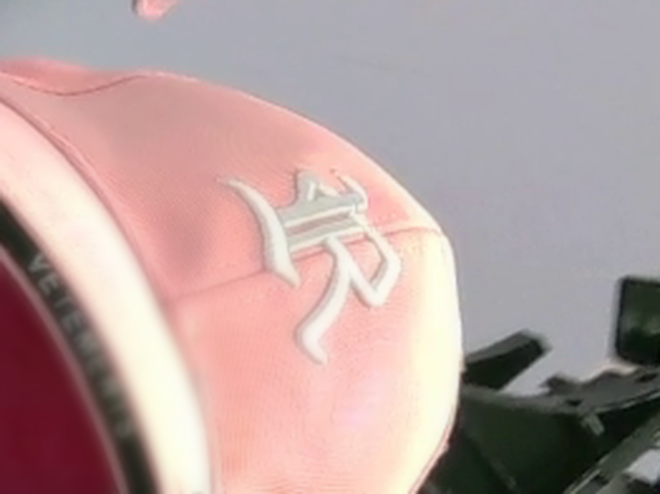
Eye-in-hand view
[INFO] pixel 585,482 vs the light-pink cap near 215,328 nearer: the light-pink cap near 215,328
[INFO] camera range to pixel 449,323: 0.187 m
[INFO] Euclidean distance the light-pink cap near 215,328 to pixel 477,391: 0.268 m
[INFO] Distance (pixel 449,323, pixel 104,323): 0.085 m
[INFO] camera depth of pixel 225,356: 0.146 m
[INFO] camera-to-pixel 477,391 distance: 0.398 m
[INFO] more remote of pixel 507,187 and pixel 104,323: pixel 507,187
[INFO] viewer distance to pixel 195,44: 0.929 m
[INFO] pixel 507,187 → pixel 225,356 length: 0.764 m
